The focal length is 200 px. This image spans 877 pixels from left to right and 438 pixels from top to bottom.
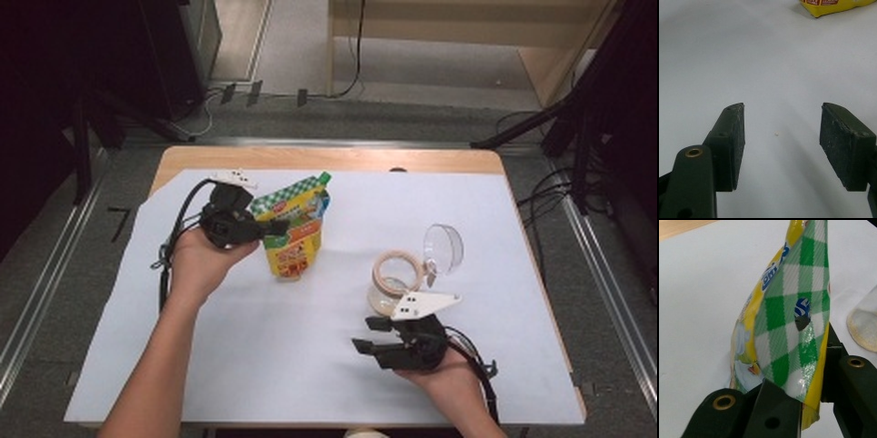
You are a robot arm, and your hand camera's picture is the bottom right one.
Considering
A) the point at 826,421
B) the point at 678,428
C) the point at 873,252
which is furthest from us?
the point at 873,252

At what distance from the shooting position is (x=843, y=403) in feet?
0.239

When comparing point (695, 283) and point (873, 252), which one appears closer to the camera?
point (695, 283)

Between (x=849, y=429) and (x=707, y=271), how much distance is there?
27.0 cm

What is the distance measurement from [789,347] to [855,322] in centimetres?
23.2

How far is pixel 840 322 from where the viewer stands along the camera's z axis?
11.20 inches

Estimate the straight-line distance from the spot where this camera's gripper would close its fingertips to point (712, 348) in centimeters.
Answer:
15.0

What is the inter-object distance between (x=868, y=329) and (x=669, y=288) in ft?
0.856

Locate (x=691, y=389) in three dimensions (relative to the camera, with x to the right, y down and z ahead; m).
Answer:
(-0.077, 0.061, 0.208)

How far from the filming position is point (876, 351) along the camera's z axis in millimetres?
269

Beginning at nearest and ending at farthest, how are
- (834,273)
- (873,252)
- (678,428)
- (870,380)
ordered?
(870,380)
(678,428)
(834,273)
(873,252)

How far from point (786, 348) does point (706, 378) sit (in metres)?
0.170

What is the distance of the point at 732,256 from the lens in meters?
0.306

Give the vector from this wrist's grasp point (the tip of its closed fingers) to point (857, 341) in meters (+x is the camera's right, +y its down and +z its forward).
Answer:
(0.106, 0.016, 0.161)

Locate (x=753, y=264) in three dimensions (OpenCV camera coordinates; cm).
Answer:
(-2.1, -9.8, 30.6)

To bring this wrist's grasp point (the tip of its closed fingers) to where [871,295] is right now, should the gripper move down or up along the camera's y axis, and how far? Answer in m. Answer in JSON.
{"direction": "up", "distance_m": 0.044}

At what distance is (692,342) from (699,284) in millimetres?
82

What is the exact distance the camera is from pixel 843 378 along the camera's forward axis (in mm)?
68

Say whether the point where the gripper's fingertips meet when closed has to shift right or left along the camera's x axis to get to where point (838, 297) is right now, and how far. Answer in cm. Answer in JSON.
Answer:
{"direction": "right", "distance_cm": 9.2}

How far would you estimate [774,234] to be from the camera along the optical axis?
13.80 inches

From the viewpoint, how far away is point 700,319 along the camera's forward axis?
0.811ft

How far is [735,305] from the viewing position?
0.265 metres

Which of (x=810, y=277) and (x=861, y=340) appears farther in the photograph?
(x=861, y=340)

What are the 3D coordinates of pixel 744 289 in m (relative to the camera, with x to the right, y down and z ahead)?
(-0.032, -0.055, 0.281)

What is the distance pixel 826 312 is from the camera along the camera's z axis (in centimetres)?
7.1

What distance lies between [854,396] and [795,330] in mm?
29

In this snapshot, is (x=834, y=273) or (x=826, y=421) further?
(x=834, y=273)
